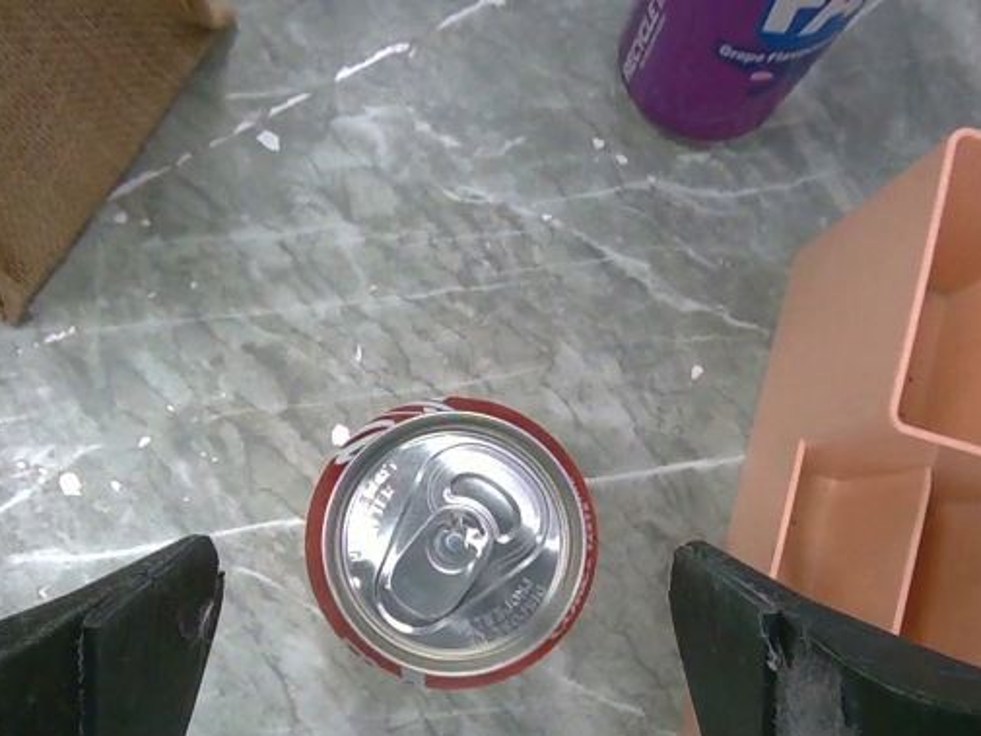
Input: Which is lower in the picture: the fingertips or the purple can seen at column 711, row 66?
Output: the fingertips
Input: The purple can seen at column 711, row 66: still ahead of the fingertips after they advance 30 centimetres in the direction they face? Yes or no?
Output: no
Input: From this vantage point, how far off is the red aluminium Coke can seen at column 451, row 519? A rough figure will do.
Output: roughly 16 centimetres
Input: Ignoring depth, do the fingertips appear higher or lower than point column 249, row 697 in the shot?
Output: higher
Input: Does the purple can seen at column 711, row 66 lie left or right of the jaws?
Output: right
